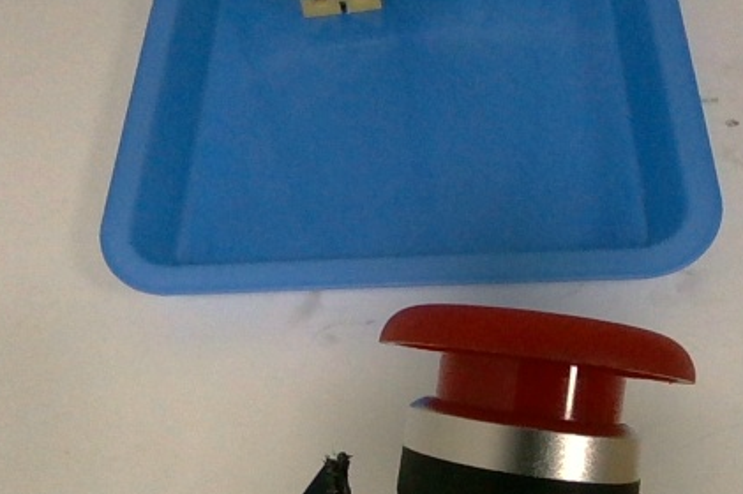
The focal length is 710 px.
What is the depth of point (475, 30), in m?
0.375
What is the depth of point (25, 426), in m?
0.310
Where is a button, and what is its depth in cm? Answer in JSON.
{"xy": [533, 406], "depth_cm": 8.0}
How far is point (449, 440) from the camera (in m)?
0.081
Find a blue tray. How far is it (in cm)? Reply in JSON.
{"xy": [403, 256], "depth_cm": 29.4}
